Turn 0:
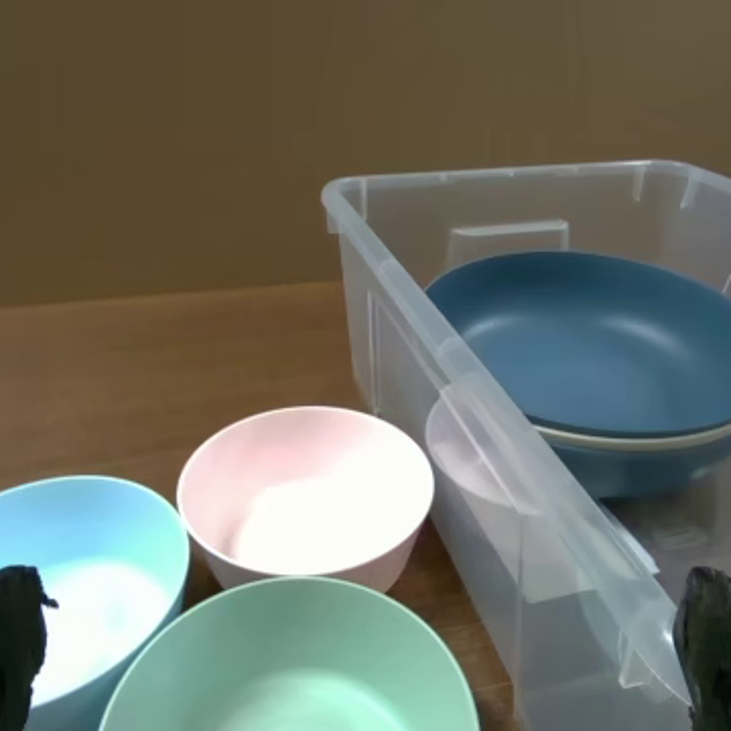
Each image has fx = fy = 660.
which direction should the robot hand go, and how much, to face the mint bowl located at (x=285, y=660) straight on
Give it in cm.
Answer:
3.1 cm to the left, 14.7 cm down
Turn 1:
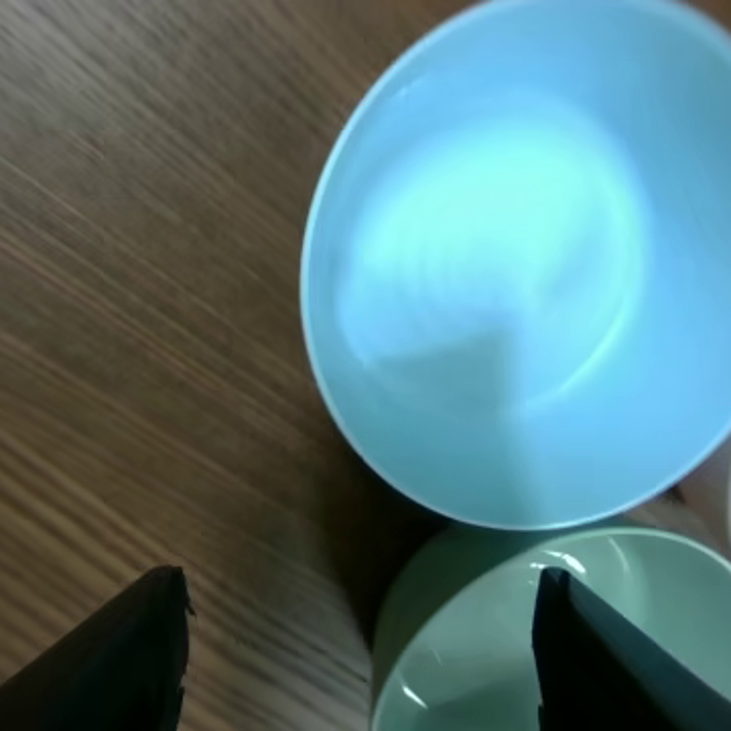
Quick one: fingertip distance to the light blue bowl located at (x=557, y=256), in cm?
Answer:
12.9 cm
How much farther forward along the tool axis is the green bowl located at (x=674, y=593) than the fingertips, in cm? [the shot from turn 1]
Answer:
8.3 cm
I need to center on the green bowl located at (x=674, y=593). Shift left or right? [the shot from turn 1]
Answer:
Right
